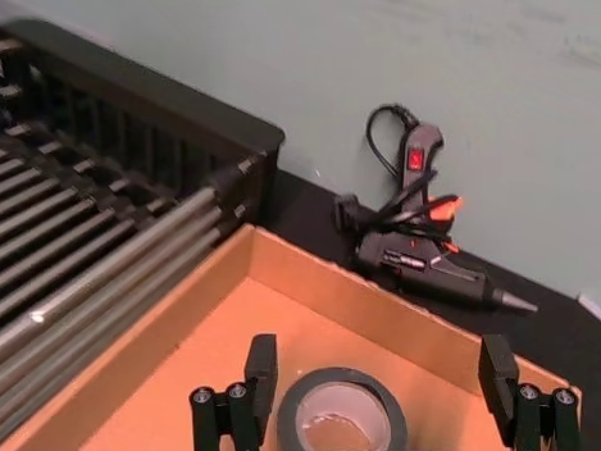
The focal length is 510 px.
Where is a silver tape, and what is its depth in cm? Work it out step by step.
Location: (341, 414)
Opposite edges: (279, 421), (398, 404)
Size in pixels = √((398 - 279)² + (421 - 404)²) = 120 px
Real size ≈ 5.5 cm
Distance from the camera = focal length · real size / size in pixels = 510 · 5.5 / 120 = 23.4 cm
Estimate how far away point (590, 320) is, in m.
0.350
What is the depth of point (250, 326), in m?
0.287
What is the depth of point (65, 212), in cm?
31.1
